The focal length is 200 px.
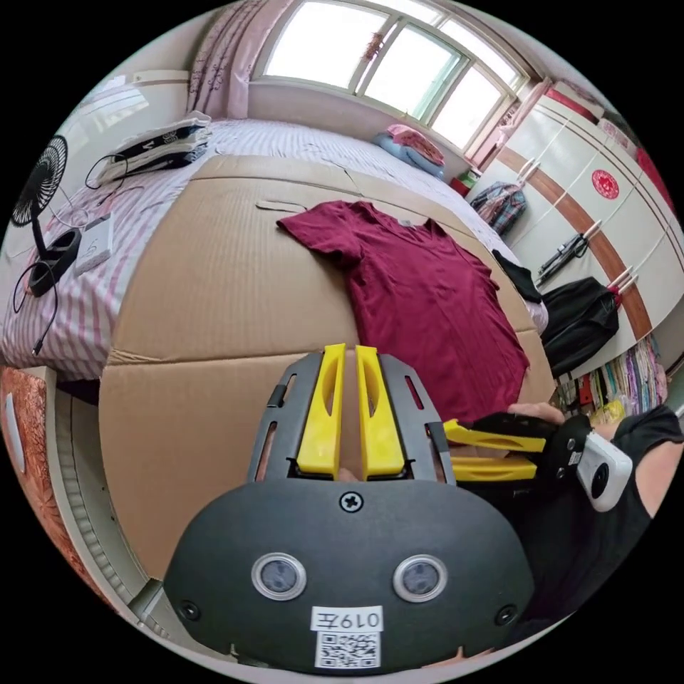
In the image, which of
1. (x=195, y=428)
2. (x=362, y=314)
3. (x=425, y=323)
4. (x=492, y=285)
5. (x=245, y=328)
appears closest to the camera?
(x=195, y=428)

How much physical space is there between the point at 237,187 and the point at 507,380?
88.4cm

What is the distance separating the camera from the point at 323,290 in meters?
0.33

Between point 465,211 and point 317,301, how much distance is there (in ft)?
5.85

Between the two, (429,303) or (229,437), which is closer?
(229,437)

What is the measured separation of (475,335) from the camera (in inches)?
17.09

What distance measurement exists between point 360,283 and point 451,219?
95.7cm

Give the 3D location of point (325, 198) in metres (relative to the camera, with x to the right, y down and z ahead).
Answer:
(-0.054, -0.435, 0.493)

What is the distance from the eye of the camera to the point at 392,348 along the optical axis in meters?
0.32

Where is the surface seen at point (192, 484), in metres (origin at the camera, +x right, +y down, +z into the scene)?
(-0.168, 0.151, 0.152)

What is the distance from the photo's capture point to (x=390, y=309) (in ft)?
1.18

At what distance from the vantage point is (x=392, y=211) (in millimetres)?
604

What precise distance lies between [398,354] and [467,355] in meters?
0.19

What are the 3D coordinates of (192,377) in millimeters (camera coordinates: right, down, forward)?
(-183, 36, 201)

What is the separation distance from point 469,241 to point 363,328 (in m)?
0.91

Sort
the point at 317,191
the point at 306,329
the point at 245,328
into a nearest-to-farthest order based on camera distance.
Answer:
the point at 245,328
the point at 306,329
the point at 317,191

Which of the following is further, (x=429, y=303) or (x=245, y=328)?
(x=429, y=303)

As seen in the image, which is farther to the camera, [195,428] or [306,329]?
[306,329]

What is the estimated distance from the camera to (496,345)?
458 millimetres

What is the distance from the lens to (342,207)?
0.46 meters

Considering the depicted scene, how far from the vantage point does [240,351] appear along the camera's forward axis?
0.779 ft

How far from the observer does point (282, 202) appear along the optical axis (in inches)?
16.40

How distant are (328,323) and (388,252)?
0.901ft
